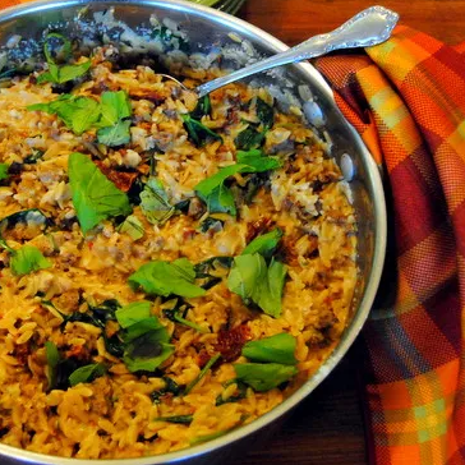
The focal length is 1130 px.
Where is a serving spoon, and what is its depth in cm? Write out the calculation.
Location: (318, 46)
Opposite edges: (183, 87), (397, 15)
Size in the image = sqrt((397 - 183)**2 + (87 - 15)**2) = 226 px
Physical size ~ 13.2 cm
Distance from the camera = focal length * physical size / size in the image = 1130 * 13.2 / 226 = 66.0 cm
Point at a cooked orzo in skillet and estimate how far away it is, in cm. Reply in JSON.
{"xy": [107, 261], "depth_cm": 64.9}
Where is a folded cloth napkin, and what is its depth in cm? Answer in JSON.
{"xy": [447, 268], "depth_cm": 62.3}
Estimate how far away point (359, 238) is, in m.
0.651
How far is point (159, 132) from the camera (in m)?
0.689
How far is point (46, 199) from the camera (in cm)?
66.7
